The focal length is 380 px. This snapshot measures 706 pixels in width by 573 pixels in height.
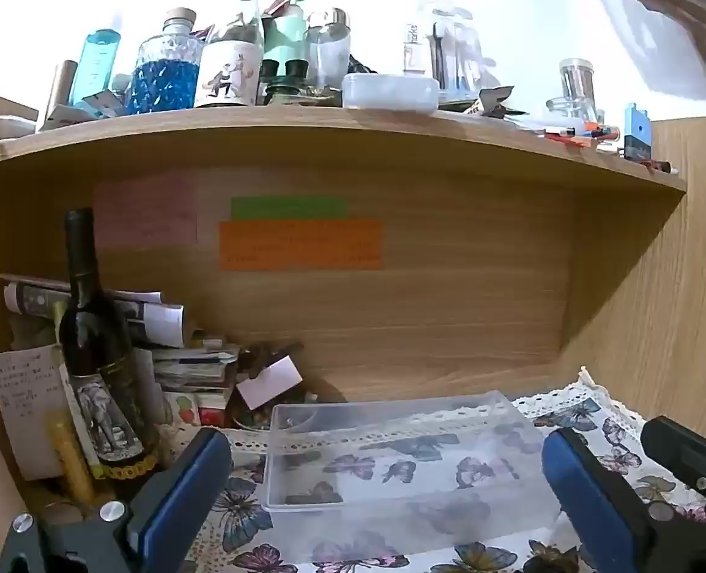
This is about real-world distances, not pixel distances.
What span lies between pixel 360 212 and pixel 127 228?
0.993 ft

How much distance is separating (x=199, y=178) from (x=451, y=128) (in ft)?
1.02

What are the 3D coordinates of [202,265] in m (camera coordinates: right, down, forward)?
(-0.190, -0.029, 0.447)

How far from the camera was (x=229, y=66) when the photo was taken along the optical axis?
24.3 cm

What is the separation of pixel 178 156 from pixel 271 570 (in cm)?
37.5

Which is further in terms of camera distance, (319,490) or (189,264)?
(189,264)

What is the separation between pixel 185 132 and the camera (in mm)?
228

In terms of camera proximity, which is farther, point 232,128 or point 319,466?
point 319,466

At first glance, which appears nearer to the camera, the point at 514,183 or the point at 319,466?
the point at 319,466

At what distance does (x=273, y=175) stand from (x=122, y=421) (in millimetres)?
320

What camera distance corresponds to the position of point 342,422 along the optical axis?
1.332 feet

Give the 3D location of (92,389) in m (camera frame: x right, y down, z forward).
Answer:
(-0.223, 0.080, 0.255)

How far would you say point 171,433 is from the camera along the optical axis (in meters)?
0.34

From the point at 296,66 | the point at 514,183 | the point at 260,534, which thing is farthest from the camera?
the point at 514,183

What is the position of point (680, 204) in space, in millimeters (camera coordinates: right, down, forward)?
(391, -114, 320)

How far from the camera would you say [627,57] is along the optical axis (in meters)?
0.40

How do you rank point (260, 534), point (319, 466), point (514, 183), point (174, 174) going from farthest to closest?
1. point (514, 183)
2. point (174, 174)
3. point (319, 466)
4. point (260, 534)

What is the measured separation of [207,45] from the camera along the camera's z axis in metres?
0.24

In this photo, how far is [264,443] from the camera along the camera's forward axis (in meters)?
0.38

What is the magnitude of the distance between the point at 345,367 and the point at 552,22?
0.69 metres

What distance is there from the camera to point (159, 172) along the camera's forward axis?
0.41 meters

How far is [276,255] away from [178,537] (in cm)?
41.2

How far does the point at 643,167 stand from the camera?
292 millimetres
